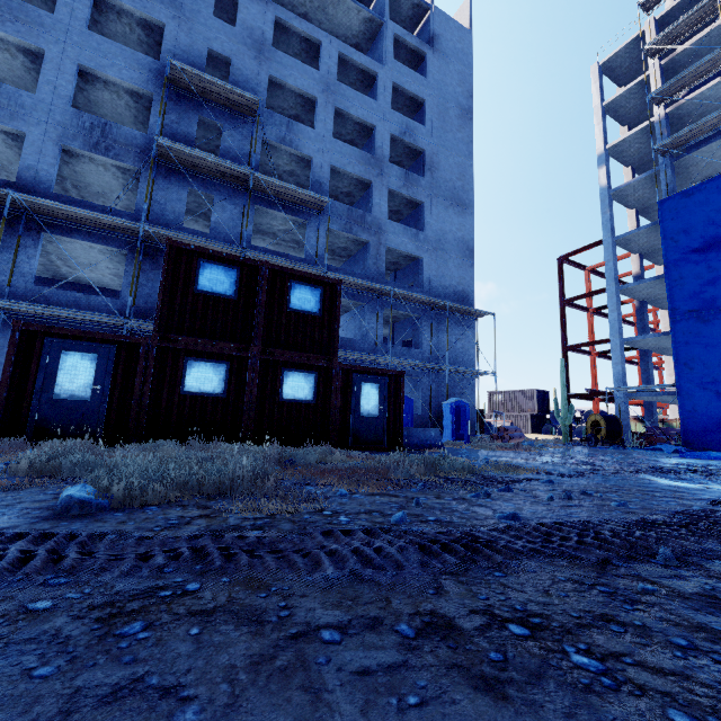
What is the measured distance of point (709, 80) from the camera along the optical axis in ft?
88.0

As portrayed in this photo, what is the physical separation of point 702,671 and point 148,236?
18.7m

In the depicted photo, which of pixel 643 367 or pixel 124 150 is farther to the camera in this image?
pixel 643 367

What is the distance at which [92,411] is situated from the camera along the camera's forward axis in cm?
797

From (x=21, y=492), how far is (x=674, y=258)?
30.6 m

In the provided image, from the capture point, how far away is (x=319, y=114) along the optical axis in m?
21.3

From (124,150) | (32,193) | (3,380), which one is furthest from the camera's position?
(124,150)

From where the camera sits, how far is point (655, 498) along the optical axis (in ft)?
16.3

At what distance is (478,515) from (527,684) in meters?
2.43

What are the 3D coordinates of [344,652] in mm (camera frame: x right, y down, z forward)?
(-60, 1079, 1331)

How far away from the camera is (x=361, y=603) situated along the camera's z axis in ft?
5.59

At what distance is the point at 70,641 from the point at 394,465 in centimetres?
478

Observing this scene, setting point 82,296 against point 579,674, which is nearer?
point 579,674

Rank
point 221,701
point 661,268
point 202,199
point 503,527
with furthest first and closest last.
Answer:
point 661,268
point 202,199
point 503,527
point 221,701

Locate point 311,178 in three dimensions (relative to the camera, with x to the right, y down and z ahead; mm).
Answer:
(-2787, -10346, 20500)

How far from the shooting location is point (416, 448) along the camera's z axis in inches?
475

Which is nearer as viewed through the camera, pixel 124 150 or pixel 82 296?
pixel 82 296

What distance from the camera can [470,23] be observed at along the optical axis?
29594 millimetres

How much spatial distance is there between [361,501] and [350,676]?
2.72 m

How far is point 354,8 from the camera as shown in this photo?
24.2 metres

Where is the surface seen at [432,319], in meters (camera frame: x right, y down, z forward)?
(4.57, -2.63, 23.03)

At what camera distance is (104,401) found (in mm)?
8078

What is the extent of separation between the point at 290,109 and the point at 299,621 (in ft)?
90.8
